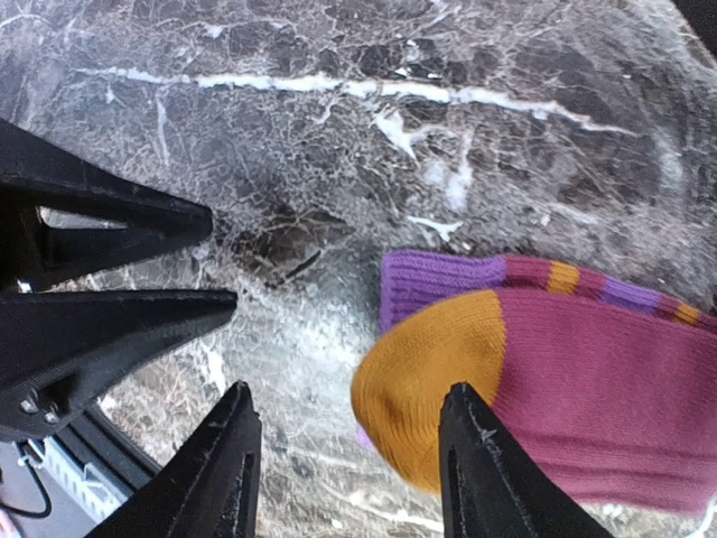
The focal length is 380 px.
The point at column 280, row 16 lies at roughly 13.2cm from the camera.
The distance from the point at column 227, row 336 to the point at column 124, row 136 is 11.2cm.
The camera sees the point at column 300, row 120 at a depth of 13.5cm.
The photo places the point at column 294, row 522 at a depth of 15.9cm.
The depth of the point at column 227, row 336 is 15.5cm.
